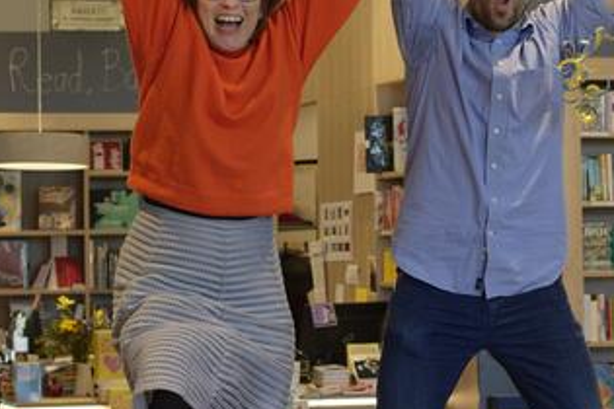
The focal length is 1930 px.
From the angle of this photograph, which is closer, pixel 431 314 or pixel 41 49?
pixel 431 314

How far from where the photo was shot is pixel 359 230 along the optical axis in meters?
11.1

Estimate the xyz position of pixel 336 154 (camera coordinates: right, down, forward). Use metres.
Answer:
(0.18, -0.30, 11.59)

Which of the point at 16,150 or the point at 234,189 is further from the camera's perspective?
the point at 16,150

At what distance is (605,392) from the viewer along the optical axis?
998 centimetres

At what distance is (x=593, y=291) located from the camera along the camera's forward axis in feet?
34.1

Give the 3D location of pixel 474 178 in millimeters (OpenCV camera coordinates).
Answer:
(392, -61, 4514)

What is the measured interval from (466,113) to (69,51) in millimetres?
8536

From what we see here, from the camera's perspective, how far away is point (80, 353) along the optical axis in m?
9.56

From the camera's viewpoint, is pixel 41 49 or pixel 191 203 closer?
pixel 191 203

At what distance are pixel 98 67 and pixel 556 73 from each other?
8.50m

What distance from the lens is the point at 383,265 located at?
10548 mm

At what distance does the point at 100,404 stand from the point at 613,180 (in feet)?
10.1

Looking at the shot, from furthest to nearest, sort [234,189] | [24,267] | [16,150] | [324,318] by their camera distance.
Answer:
[24,267], [16,150], [324,318], [234,189]

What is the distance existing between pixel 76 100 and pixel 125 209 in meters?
0.99

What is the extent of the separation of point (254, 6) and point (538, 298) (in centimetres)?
95

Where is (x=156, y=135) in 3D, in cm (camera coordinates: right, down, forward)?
(-33, -15, 424)

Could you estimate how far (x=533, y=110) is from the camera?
4554 mm

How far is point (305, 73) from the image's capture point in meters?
4.32

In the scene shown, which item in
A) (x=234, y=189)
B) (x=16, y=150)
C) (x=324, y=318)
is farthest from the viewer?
(x=16, y=150)

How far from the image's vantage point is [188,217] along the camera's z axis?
4.23 m

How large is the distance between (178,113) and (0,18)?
11.4 m

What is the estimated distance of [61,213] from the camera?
13.3 metres
